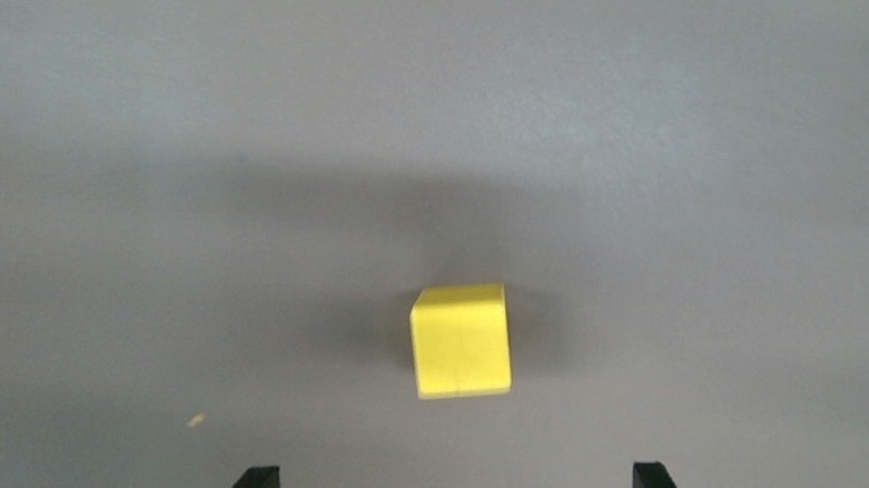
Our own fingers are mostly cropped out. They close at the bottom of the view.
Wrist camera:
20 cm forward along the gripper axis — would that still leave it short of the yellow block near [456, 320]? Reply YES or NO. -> NO
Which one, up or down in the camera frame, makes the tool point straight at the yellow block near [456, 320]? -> up
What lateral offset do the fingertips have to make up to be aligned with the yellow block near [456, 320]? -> left by 0.8 cm
